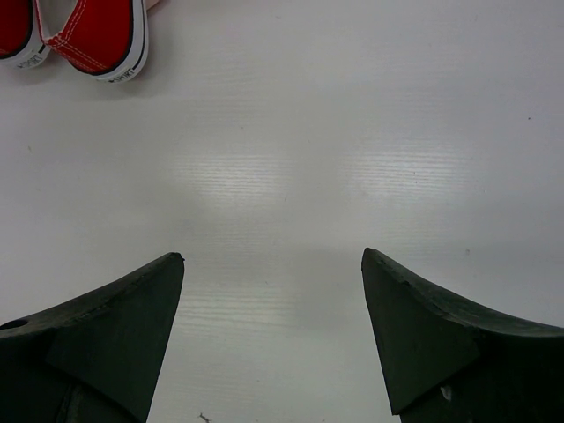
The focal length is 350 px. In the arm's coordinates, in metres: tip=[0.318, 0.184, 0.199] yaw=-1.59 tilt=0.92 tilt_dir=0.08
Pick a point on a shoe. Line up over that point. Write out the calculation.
Shoe: pixel (100, 35)
Going straight down, the gripper lands at: (303, 243)
Offset right in the picture ≈ -0.140 m
Offset up in the picture ≈ 0.155 m
Picture right, in the arm's axes = (cos(yaw), sin(yaw)) = (cos(-1.59), sin(-1.59)) = (-0.019, -1.000)
Picture up, in the arm's axes = (-sin(yaw), cos(yaw)) = (1.000, -0.019)
Move = offset right · picture right + offset up · picture up = -0.140 · (-0.019, -1.000) + 0.155 · (1.000, -0.019) = (0.158, 0.137) m
New position = tip + move = (0.318, 0.184) + (0.158, 0.137) = (0.476, 0.321) m
Distance to move = √(0.158² + 0.137²) = 0.209 m
Lined up before the move (within 0.02 m)? 0.209 ≥ 0.02, so no
